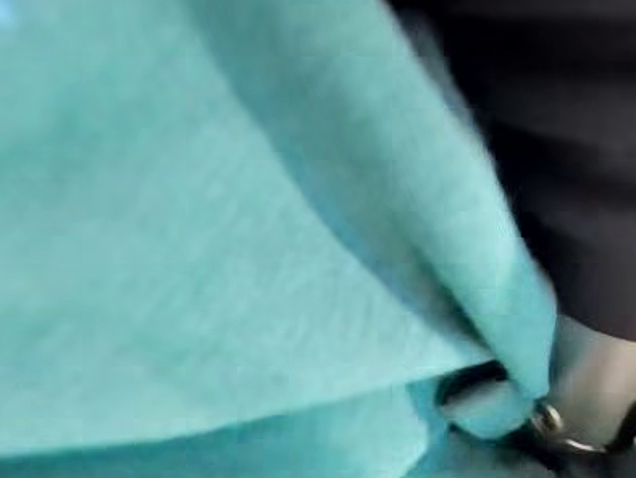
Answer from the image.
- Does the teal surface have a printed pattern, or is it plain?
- Plain, with no printed pattern
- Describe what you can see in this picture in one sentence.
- A blurry close-up shows folded teal fabric covering most of the view, with something dark at the upper right and a small shiny metallic piece near the lower right corner.
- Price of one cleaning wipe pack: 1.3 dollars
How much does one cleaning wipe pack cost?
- 1.3 dollars
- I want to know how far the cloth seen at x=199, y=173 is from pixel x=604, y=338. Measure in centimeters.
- 6.6 centimeters
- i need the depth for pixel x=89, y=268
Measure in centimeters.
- 5.6 centimeters
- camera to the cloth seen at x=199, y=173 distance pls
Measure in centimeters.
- 5.9 centimeters
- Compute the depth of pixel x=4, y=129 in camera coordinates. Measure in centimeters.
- 5.7 centimeters
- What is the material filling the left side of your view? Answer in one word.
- Fabric
